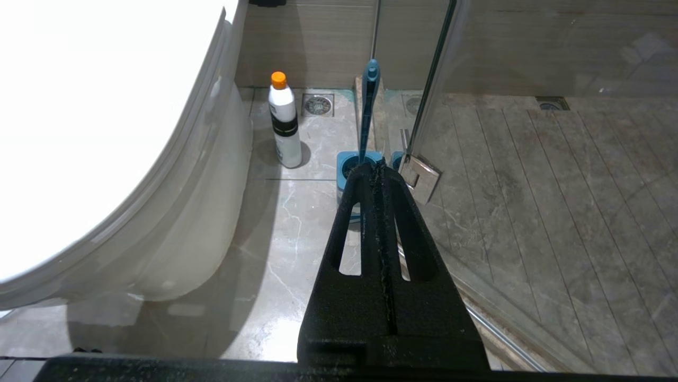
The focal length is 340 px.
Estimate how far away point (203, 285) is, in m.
0.770
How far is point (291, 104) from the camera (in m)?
0.771
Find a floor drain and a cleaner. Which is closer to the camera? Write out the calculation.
Floor drain: pixel (316, 101), depth ≈ 109.3 cm
Cleaner: pixel (281, 96), depth ≈ 75.5 cm
Comparison: 75.5 < 109.3
Closer to the camera: cleaner
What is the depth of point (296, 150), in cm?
89.5
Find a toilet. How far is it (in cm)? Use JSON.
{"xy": [125, 125], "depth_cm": 43.7}
